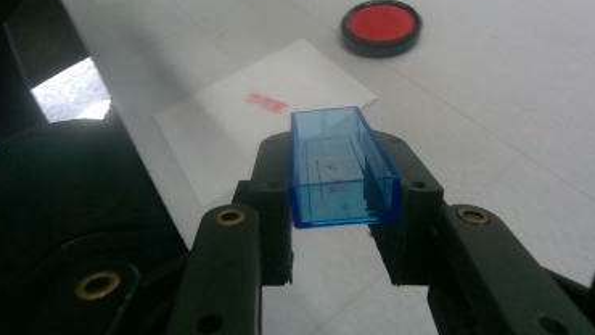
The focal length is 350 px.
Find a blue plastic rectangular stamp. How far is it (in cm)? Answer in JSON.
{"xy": [344, 186], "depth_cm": 7.9}
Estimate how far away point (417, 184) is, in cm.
7.6
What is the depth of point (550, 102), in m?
0.24
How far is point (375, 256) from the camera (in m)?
0.19
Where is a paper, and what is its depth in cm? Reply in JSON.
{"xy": [217, 124], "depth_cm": 27.1}
